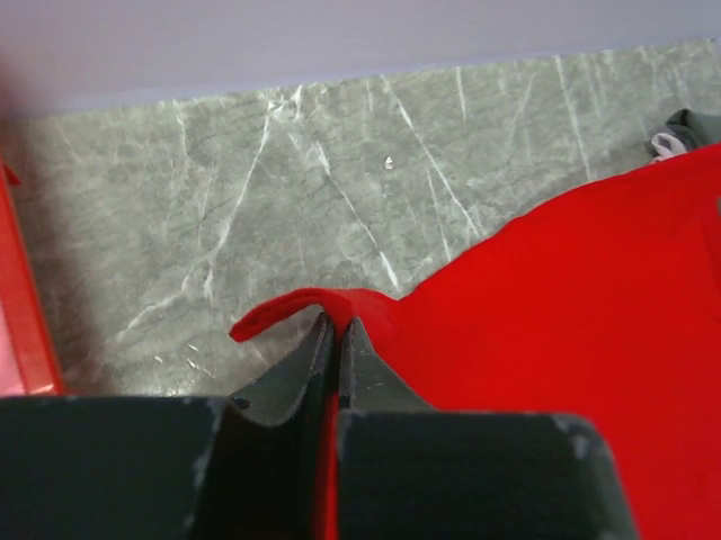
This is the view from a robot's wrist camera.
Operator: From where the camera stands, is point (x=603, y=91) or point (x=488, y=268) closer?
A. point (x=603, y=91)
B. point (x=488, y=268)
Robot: B. point (x=488, y=268)
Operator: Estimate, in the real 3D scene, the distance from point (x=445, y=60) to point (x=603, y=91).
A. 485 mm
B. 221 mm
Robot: B. 221 mm
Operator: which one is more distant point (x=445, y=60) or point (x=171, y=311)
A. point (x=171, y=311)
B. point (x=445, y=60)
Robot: B. point (x=445, y=60)
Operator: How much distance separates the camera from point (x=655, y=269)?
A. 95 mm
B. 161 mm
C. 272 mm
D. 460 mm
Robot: D. 460 mm
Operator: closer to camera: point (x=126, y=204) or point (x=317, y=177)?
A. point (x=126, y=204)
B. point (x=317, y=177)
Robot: A. point (x=126, y=204)
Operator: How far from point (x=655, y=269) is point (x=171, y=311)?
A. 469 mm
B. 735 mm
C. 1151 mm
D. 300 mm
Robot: A. 469 mm
